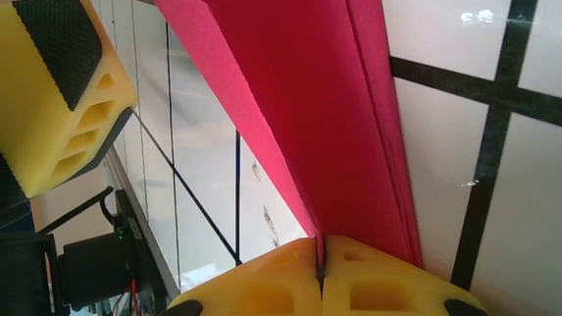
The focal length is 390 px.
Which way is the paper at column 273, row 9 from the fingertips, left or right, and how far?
1.1 centimeters left
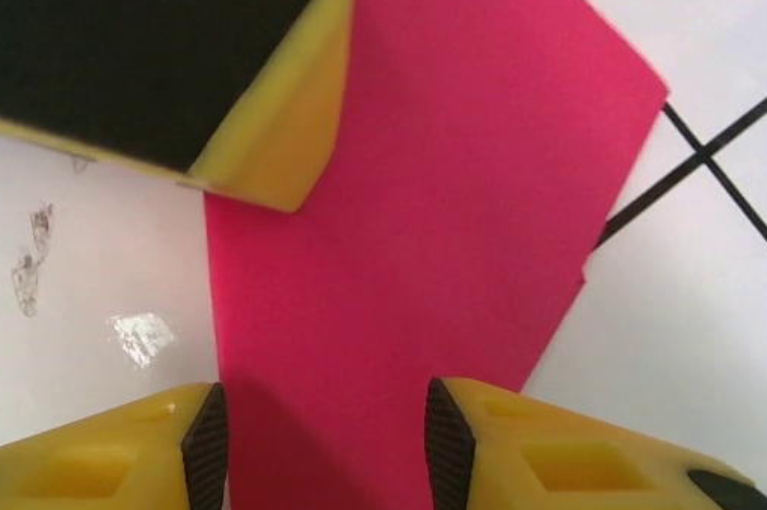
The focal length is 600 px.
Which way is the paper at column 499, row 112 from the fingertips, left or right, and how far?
4.7 centimeters right
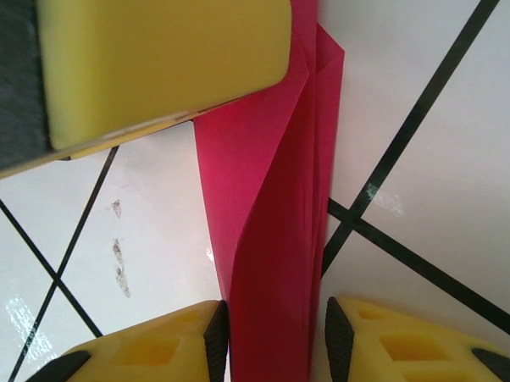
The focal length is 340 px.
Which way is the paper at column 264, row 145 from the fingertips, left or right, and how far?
0.4 centimeters left
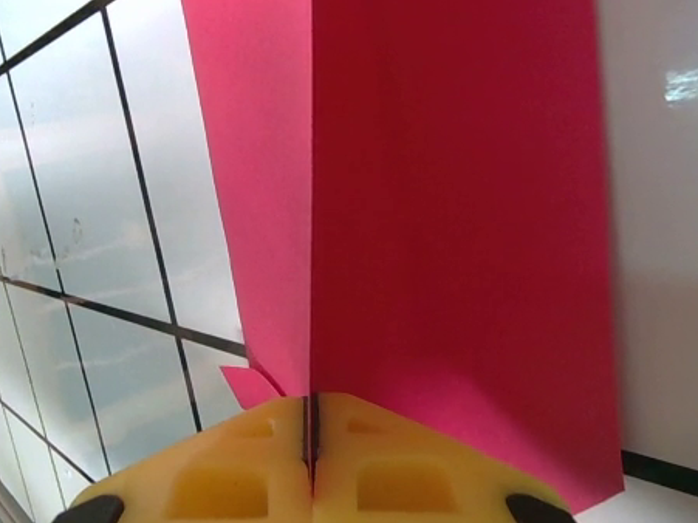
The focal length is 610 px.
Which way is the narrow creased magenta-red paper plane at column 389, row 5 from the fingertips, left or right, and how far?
1.2 centimeters right
